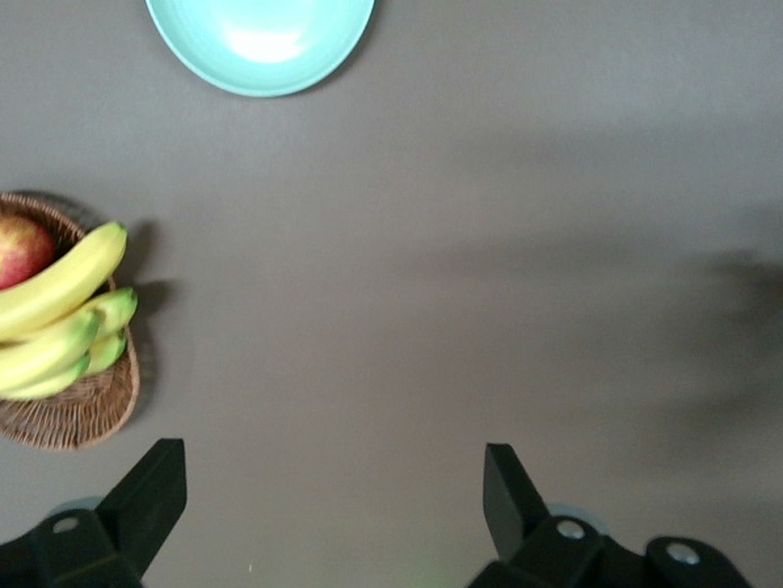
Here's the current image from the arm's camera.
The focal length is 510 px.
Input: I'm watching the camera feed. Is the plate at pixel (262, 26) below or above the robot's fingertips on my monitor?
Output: above
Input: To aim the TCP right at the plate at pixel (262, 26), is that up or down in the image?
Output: up
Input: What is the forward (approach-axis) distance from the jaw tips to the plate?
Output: roughly 0.306 m
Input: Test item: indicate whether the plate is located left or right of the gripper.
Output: left
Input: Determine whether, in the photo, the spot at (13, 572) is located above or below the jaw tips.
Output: below
